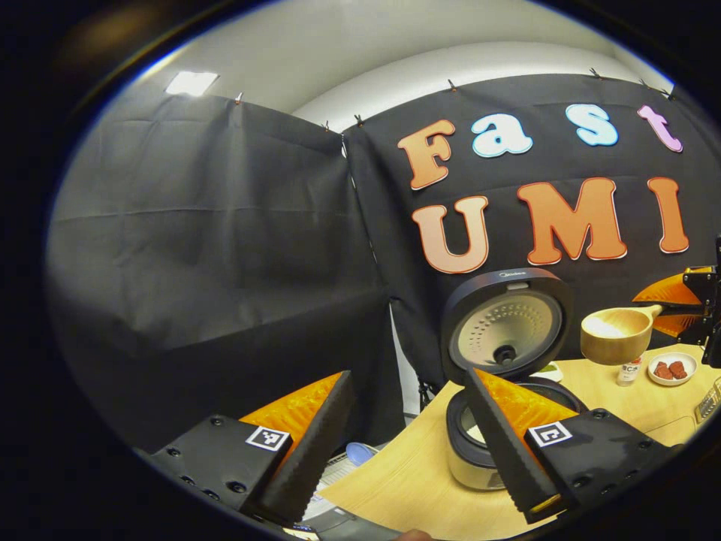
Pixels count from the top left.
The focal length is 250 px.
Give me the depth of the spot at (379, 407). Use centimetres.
approx. 102.2 cm
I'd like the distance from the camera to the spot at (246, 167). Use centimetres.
approx. 71.0 cm
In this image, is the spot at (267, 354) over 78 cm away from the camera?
no
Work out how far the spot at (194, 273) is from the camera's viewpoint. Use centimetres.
approx. 51.7 cm
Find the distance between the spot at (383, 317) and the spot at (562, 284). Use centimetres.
approx. 87.9 cm
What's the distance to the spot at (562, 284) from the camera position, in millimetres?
approx. 245 mm
